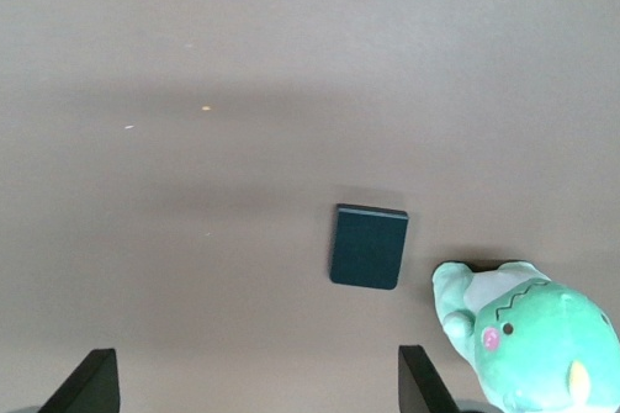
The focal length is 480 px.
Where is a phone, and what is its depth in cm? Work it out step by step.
Position in the image: (370, 244)
Edge pixels: (363, 286), (372, 207)
Size in pixels = sqrt((372 - 363)^2 + (286 - 207)^2) = 80 px
Real size: about 8.6 cm
Depth = focal length * real size / size in pixels = 480 * 8.6 / 80 = 51.6 cm
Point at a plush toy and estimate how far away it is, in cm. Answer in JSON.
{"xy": [534, 347], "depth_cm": 33.4}
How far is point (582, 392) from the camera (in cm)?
32.0
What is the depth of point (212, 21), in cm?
45.5
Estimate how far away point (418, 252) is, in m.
0.496
